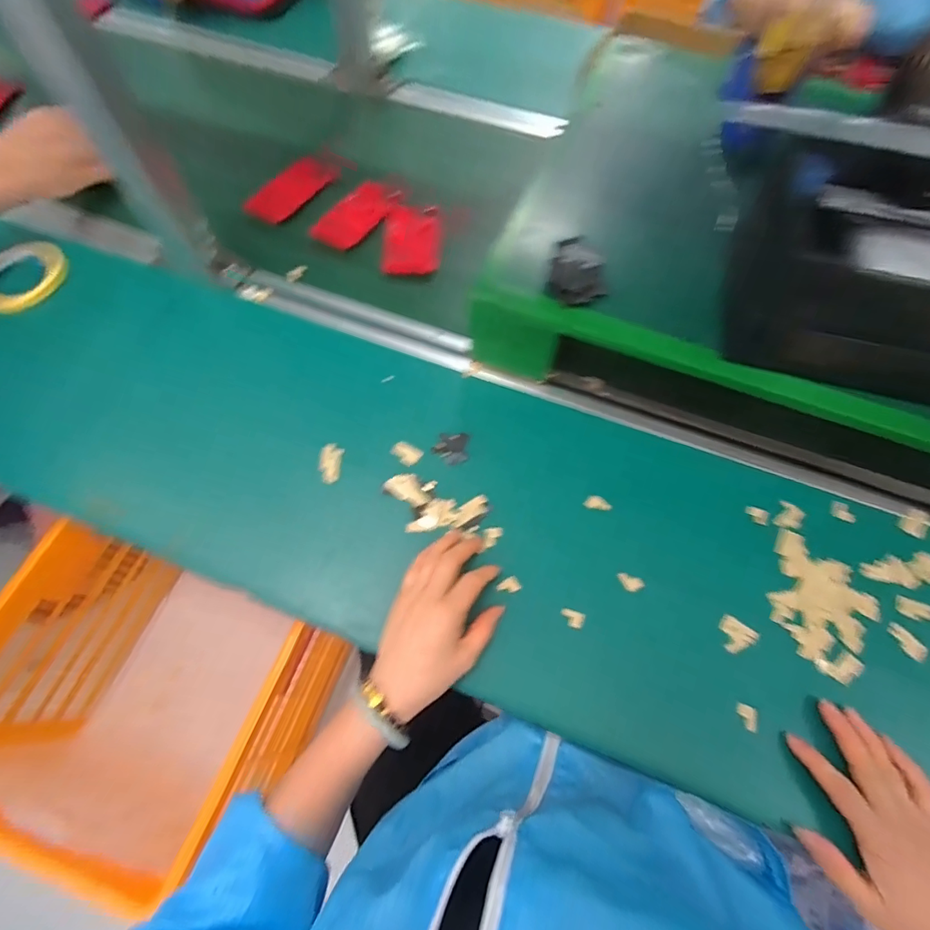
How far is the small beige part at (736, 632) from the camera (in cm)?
42.0
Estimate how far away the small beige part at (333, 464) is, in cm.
48.8
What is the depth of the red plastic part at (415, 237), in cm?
60.2
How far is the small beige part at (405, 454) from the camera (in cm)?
49.0
